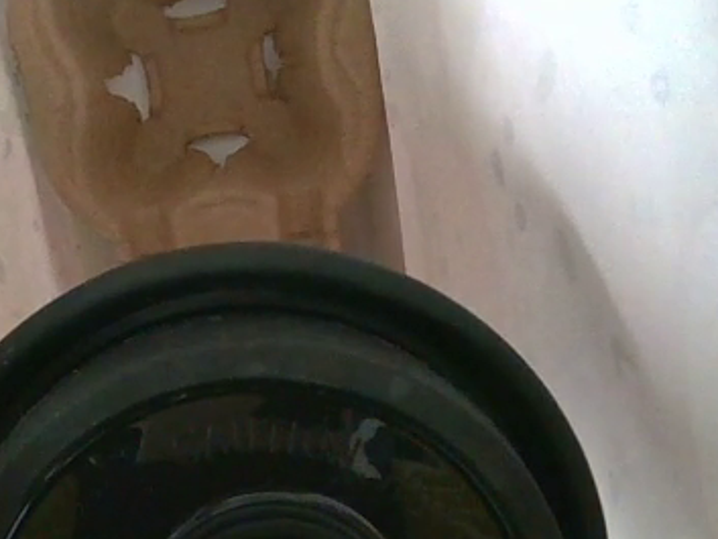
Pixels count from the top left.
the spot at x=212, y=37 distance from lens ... 0.270 m.
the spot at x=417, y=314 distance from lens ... 0.096 m.
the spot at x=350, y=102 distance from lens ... 0.245 m.
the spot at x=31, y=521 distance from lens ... 0.076 m.
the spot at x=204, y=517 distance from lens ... 0.078 m.
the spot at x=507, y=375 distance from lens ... 0.099 m.
